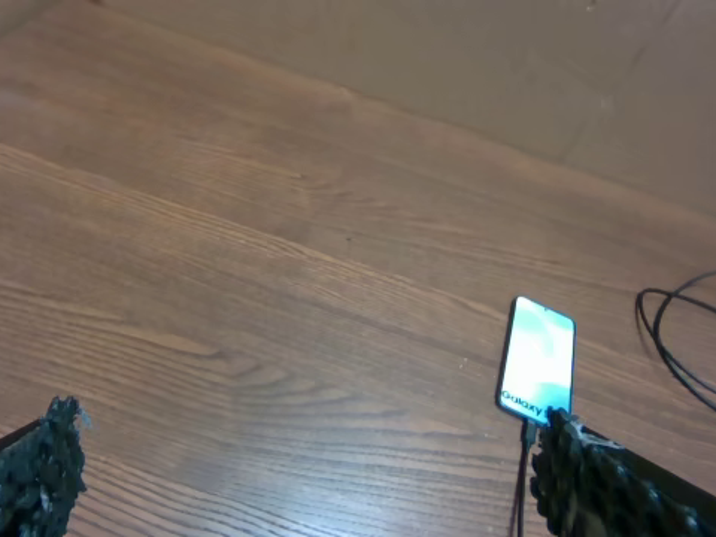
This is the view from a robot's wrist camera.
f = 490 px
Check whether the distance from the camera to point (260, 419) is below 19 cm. nope
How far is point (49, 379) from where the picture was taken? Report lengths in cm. around 38.1 cm
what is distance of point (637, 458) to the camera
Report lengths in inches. around 3.1 in
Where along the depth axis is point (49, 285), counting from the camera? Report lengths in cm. around 43.2 cm
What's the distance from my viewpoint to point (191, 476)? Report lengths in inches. around 14.6 in
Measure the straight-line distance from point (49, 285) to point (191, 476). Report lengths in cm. around 22.6 cm
